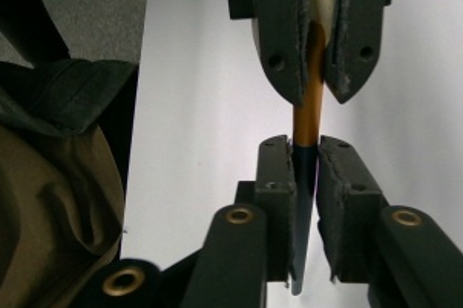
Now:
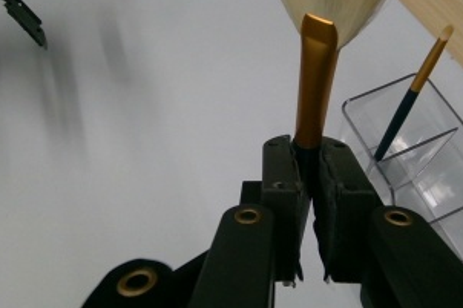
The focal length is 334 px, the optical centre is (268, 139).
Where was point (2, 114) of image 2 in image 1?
[212, 7]
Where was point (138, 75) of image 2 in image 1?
[420, 22]
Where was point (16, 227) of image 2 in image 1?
[213, 185]
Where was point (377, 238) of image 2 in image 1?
on the gripper
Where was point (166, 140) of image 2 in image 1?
[458, 139]
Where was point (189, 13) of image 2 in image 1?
out of view
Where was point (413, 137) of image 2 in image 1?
out of view
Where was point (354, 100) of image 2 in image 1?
out of view
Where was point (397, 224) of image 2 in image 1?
on the gripper
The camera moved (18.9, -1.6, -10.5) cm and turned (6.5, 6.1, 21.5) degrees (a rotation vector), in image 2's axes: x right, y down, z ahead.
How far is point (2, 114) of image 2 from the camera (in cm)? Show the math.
Match in image 1: (212, 7)
Lens distortion: small
With the camera's turn undone = (212, 7) rotated by (-6.5, -6.1, -21.5) degrees = (140, 81)
Disparity in x = 140 - 2 = 138 px
Pixels from centre = 140 - 268 = -128 px
Depth = (focal length * move right - pixels from centre * move ahead) / disparity = (334 * 18.9 - (-128) * (-10.5)) / 138 = (6312.6 - 1344) / 138 = 4968.6 / 138 = 36.0 cm
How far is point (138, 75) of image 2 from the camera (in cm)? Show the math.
Match in image 1: (420, 22)
Lens distortion: small
With the camera's turn undone = (420, 22) rotated by (-6.5, -6.1, -21.5) degrees = (333, 28)
Disparity in x = 333 - 138 = 195 px
Pixels from centre = 333 - 268 = 65 px
Depth = (focal length * move right - pixels from centre * move ahead) / disparity = (334 * 18.9 - 65 * (-10.5)) / 195 = (6312.6 - (-682.5)) / 195 = 6995.1 / 195 = 35.9 cm
